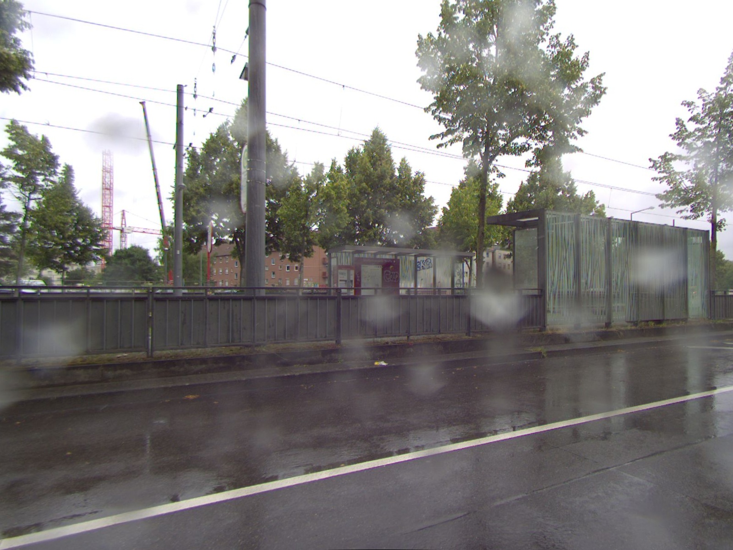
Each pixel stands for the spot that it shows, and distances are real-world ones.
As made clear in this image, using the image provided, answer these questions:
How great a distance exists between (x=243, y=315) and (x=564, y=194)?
4434cm

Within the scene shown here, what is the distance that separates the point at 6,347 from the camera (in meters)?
5.63

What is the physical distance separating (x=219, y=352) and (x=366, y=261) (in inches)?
606

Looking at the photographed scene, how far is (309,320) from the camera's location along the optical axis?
7402mm

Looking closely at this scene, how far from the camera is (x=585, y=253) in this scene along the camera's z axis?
1073 cm

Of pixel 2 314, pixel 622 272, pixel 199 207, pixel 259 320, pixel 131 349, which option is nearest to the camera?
pixel 2 314

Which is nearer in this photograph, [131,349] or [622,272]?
[131,349]

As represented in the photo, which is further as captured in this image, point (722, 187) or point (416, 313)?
point (722, 187)

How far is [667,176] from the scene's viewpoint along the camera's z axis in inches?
606

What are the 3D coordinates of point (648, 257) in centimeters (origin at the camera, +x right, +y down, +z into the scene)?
(782, -46, 1218)

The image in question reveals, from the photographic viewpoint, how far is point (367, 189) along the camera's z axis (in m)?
31.9

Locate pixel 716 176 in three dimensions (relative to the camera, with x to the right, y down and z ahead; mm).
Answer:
(11503, -3128, 14404)

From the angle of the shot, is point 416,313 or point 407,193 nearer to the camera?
point 416,313

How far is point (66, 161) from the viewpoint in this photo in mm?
15845

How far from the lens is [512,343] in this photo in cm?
928

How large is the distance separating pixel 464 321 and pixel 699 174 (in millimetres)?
12834

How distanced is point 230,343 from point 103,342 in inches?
66.8

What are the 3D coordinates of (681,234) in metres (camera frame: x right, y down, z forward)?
(9.22, -1.14, 12.84)

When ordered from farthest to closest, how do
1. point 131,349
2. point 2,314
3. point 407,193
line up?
point 407,193 > point 131,349 > point 2,314

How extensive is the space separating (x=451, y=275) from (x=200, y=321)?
62.4 ft

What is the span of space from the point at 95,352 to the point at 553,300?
889 centimetres

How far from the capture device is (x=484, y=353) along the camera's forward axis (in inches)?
328

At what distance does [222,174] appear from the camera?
27.3 meters
